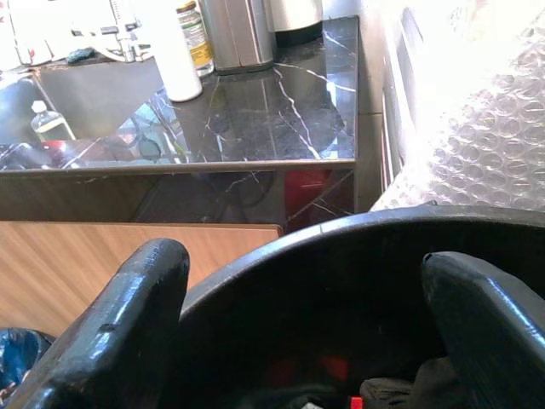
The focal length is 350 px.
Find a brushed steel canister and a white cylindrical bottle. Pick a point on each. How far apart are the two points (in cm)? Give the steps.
Brushed steel canister: pixel (238, 35), depth ≈ 58.3 cm
White cylindrical bottle: pixel (174, 60), depth ≈ 53.6 cm
Difference across the image ≈ 11.2 cm
Depth difference = 58.3 − 53.6 = 4.7 cm
Total distance = √(difference across the image² + depth difference²) = √(11.2² + 4.7²) = 12.1 cm
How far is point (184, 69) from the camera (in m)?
0.547
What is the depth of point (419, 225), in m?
0.161
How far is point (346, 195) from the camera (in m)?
0.383
